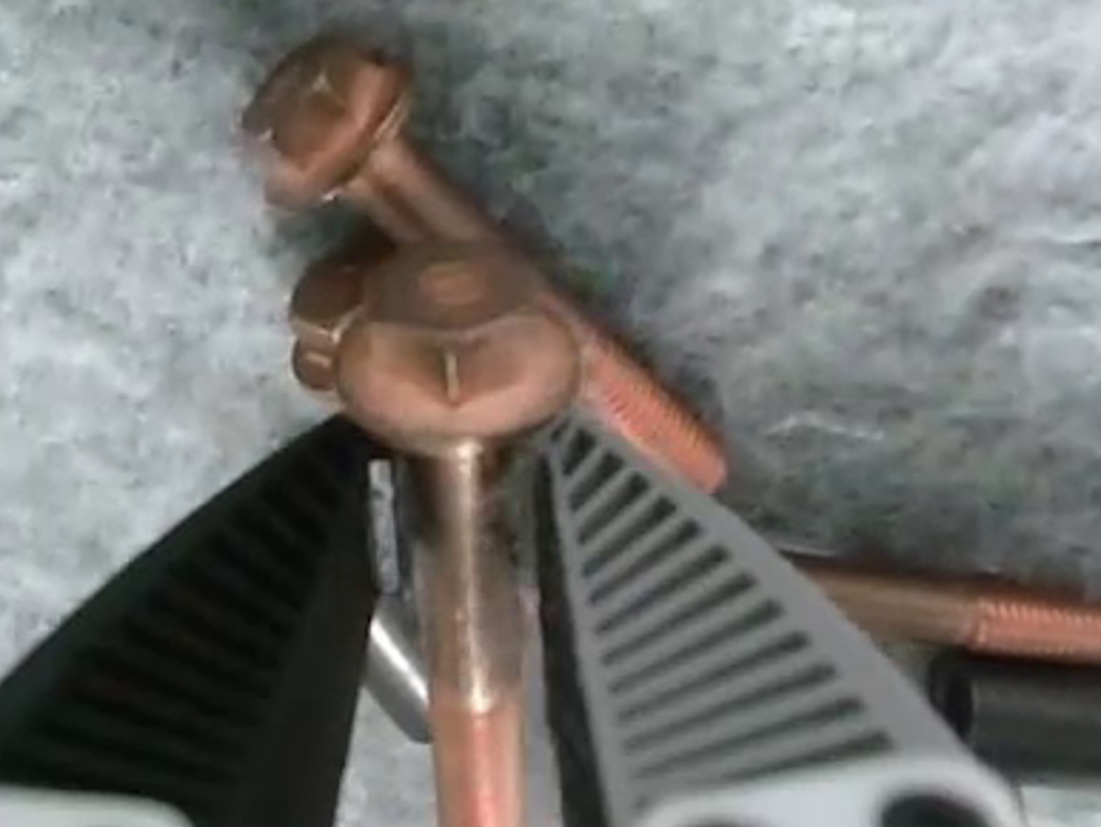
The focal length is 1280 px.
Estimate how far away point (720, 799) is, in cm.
7.6
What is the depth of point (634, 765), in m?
0.083
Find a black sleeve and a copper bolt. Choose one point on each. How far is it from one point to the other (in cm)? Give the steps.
Black sleeve: pixel (1085, 722), depth ≈ 17.2 cm
Copper bolt: pixel (466, 563), depth ≈ 12.1 cm
Offset in the image plane ≈ 8.9 cm
Depth offset = 17.2 − 12.1 = 5.1 cm
Distance = √(offset in the image plane² + depth offset²) = √(8.9² + 5.1²) = 10.3 cm
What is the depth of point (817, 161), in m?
0.142
